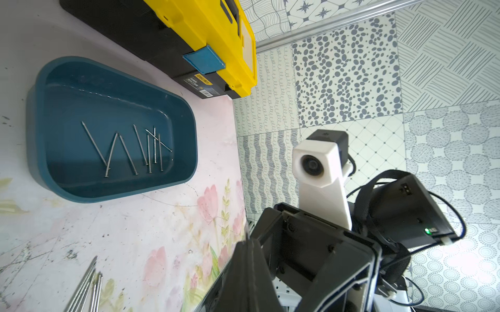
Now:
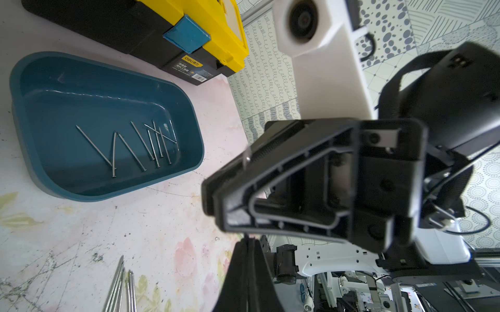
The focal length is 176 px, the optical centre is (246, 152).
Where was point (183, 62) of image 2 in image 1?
[195, 78]
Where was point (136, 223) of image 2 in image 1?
[116, 225]
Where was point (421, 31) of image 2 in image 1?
[409, 101]
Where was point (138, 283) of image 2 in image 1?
[105, 286]
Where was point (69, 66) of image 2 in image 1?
[91, 70]
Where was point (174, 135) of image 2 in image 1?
[171, 143]
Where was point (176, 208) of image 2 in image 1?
[158, 215]
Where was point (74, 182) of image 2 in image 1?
[67, 176]
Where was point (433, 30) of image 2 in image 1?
[418, 103]
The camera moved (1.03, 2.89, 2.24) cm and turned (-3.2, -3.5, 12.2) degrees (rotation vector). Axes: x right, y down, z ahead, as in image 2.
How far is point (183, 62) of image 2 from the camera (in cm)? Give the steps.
Match in image 1: (195, 78)
Lens distortion: small, but non-square pixels can throw off triangulation
Estimated depth ~ 39.3 cm
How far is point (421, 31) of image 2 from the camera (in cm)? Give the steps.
Match in image 1: (409, 101)
Lens distortion: small, but non-square pixels can throw off triangulation
Estimated depth ~ 51.8 cm
